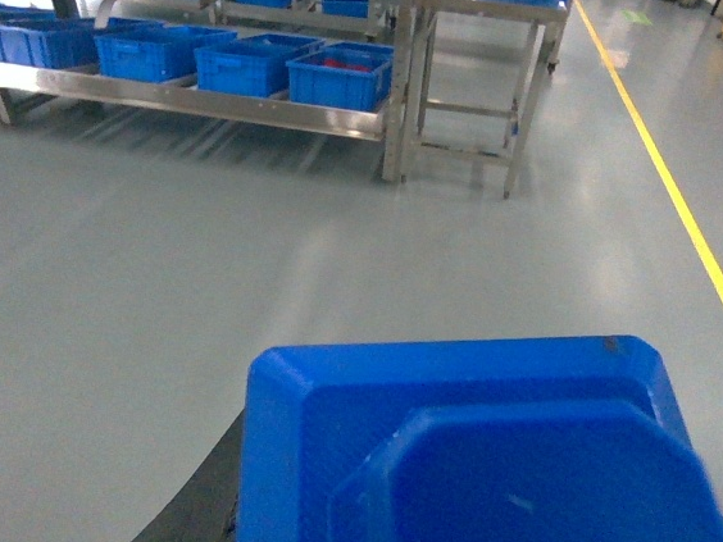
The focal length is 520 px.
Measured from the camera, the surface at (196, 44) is 2.4 m away.
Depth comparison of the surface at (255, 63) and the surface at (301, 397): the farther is the surface at (255, 63).
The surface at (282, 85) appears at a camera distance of 2.3 m.
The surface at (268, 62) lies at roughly 2.1 m from the camera.
